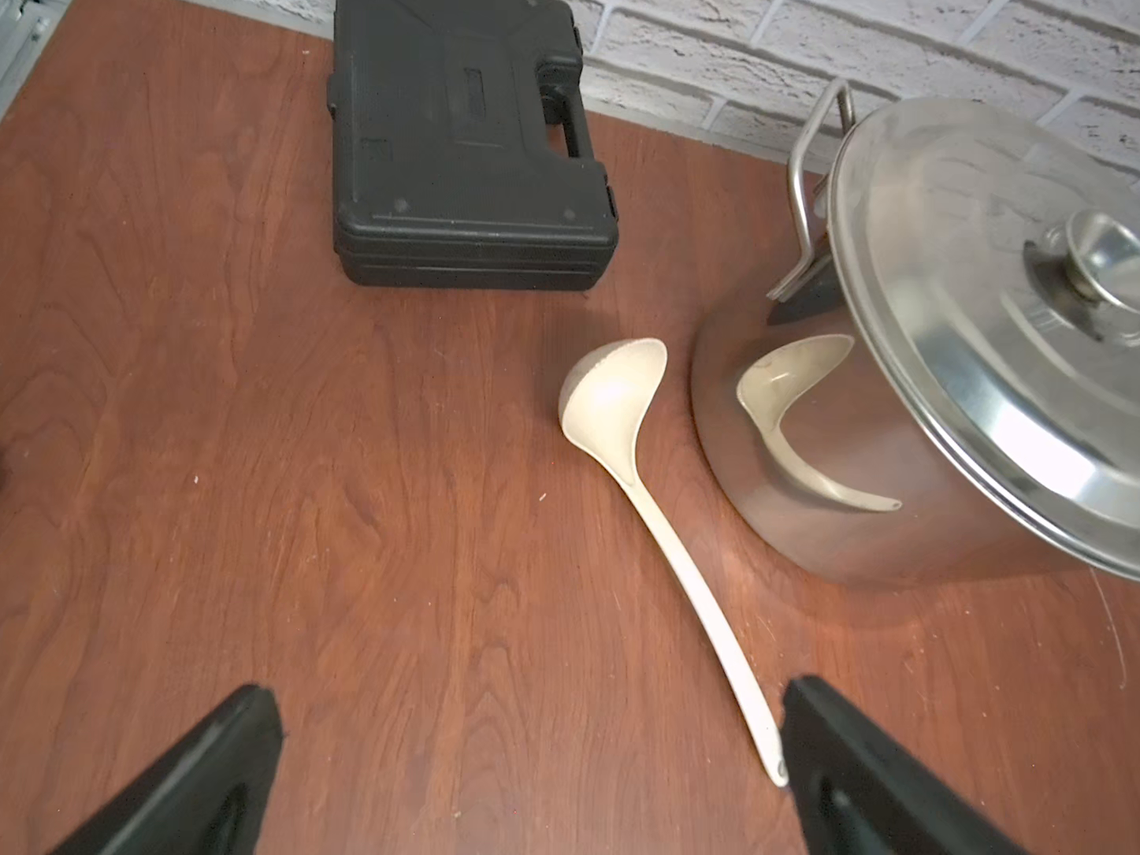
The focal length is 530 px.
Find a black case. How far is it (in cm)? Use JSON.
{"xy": [463, 206], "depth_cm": 33.5}
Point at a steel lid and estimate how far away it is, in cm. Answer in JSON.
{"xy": [1062, 354], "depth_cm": 24.2}
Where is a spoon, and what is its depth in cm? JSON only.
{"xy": [610, 384], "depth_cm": 33.2}
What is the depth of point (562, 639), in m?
0.321
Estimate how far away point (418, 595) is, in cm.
31.1
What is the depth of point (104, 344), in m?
0.319
